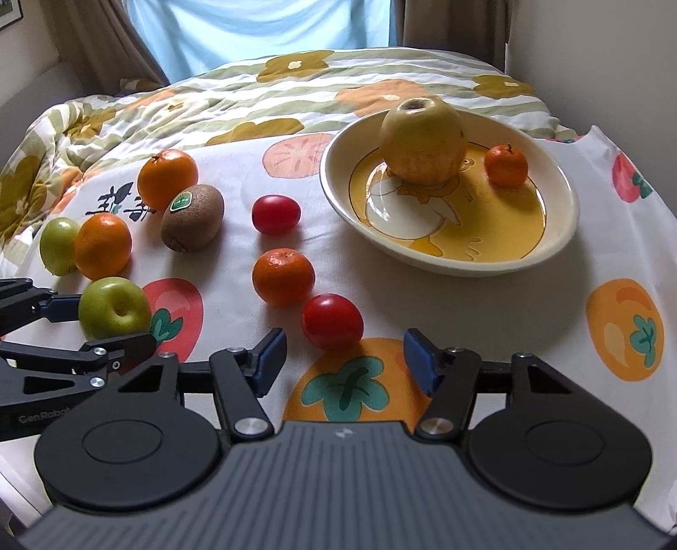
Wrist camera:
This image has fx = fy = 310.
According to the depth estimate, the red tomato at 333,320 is 15.8 centimetres from the camera.
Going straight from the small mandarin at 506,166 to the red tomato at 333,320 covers 18.5 centimetres.
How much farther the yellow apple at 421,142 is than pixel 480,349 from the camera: 4.5 centimetres.
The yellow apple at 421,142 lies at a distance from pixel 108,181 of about 38.3 centimetres.
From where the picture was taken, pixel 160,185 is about 23.9 centimetres away.
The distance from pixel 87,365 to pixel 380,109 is 76.7 centimetres.
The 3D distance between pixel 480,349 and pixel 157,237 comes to 26.6 centimetres.
